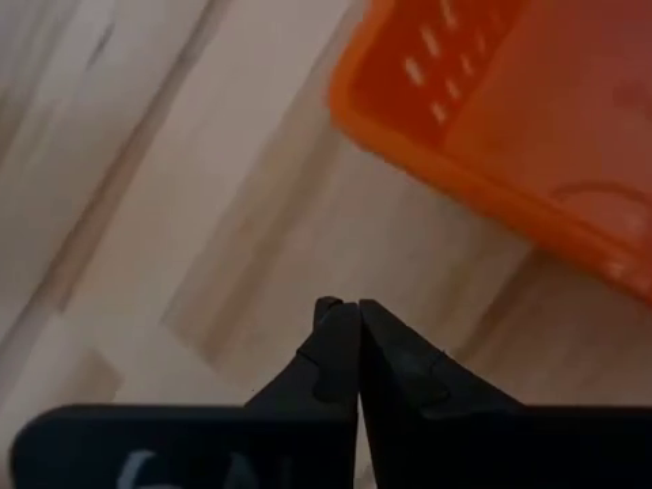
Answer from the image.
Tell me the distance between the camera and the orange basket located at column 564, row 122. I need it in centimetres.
Its depth is about 12.8cm.
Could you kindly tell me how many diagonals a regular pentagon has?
A regular pentagon has five diagonals.
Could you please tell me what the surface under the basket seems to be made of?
It seems to be made of wood, with visible grain and joined strips.
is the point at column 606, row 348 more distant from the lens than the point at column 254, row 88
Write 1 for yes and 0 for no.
0
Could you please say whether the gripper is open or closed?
The gripper appears to be closed, with its fingertips together.
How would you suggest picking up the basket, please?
Gently pinch its rim.
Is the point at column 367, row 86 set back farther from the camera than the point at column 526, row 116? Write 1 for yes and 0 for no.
0
